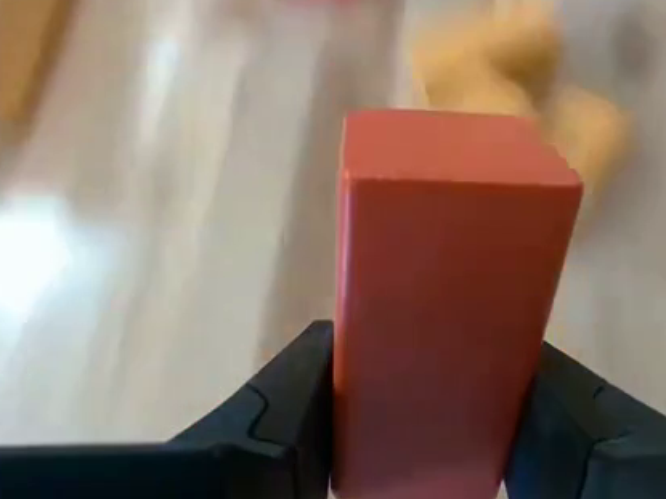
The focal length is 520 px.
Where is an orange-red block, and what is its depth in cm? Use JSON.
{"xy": [459, 190], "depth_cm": 6.5}
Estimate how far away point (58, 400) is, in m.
0.244
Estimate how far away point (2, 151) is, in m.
0.309
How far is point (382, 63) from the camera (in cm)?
26.1
